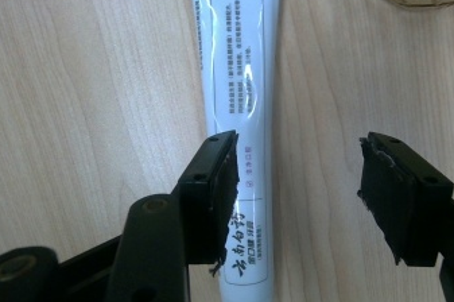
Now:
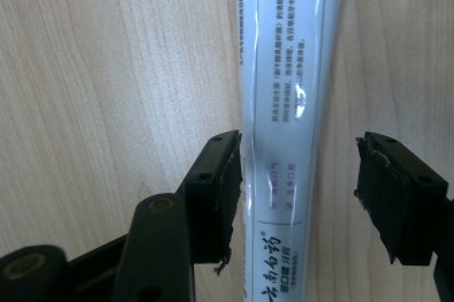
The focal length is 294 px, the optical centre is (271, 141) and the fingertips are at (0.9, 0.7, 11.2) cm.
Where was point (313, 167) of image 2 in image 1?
[268, 151]
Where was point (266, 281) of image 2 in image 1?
[235, 254]
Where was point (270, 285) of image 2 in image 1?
[238, 258]
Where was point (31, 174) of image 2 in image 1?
[20, 181]
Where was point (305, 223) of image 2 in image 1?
[265, 199]
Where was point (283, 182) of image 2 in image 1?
[242, 163]
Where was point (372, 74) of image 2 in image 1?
[312, 73]
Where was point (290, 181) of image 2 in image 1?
[248, 162]
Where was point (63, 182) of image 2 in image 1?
[50, 186]
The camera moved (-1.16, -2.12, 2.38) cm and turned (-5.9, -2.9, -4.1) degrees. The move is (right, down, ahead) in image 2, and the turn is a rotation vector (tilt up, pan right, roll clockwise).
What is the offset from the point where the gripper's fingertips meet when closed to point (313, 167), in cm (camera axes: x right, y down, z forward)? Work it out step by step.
In image 1: (268, 151)
Lens distortion: small
Corrected for the turn = (268, 151) rotated by (5.9, 2.9, 4.1) degrees = (283, 121)
Shift in y = 121 − 167 = -46 px
Pixels from centre = 121 − 141 = -20 px
Depth = (focal length × move down − pixels from centre × move ahead) ÷ shift = (294 × (-2.12) − (-20) × 2.38) ÷ (-46) = (-623.28 − (-47.6)) ÷ (-46) = -575.68 ÷ (-46) = 12.5 cm
Right of the camera = (x − centre x) × depth ÷ focal length = (313 − 271) × 12.5 ÷ 294 = 1.8 cm
Down from the camera = (y − centre y) × depth ÷ focal length = (167 − 141) × 12.5 ÷ 294 = 1.1 cm
From the fingertips = (right, down, depth) − fingertips = (1.8, 1.1, 12.5) − (0.9, 0.7, 11.2) = (0.9, 0.4, 1.3) cm
Between the fingers? maybe
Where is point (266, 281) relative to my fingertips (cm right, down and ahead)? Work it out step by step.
In image 1: (235, 254)
Lens distortion: small
Corrected for the turn = (235, 254) rotated by (5.9, 2.9, 4.1) degrees = (244, 218)
Shift in y = 218 − 281 = -63 px
Pixels from centre = 218 − 141 = 77 px
Depth = (focal length × move down − pixels from centre × move ahead) ÷ shift = (294 × (-2.12) − 77 × 2.38) ÷ (-63) = (-623.28 − 183.26) ÷ (-63) = -806.54 ÷ (-63) = 12.8 cm
Right of the camera = (x − centre x) × depth ÷ focal length = (266 − 271) × 12.8 ÷ 294 = -0.2 cm
Down from the camera = (y − centre y) × depth ÷ focal length = (281 − 141) × 12.8 ÷ 294 = 6.1 cm
From the fingertips = (right, down, depth) − fingertips = (-0.2, 6.1, 12.8) − (0.9, 0.7, 11.2) = (-1.1, 5.4, 1.6) cm
Between the fingers? no
